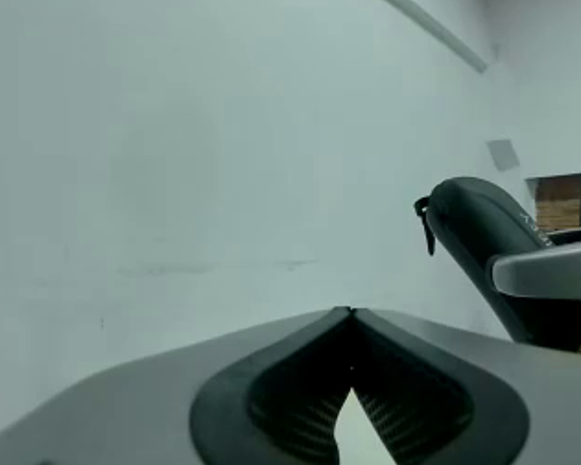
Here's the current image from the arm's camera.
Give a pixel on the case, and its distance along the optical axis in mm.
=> x=476, y=220, 166 millimeters
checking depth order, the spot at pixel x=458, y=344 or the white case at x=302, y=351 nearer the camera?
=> White case not visible
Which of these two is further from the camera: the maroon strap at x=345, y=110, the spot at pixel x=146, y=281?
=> Not in frame
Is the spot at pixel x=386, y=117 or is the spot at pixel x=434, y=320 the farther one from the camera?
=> spot at pixel x=434, y=320
